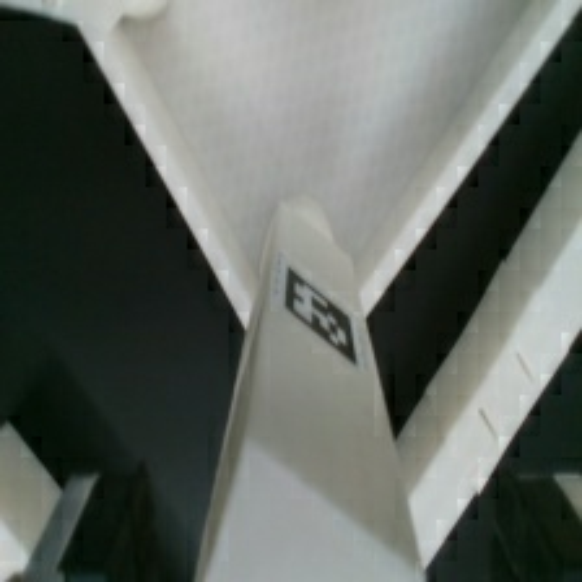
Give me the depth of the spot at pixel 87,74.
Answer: Roughly 18.7 cm.
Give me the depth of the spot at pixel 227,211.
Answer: Roughly 19.4 cm.
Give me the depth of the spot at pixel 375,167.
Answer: Roughly 19.0 cm.
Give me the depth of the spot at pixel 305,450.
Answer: Roughly 7.0 cm.
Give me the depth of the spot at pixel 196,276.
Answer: Roughly 20.0 cm.
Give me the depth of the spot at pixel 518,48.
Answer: Roughly 17.9 cm.
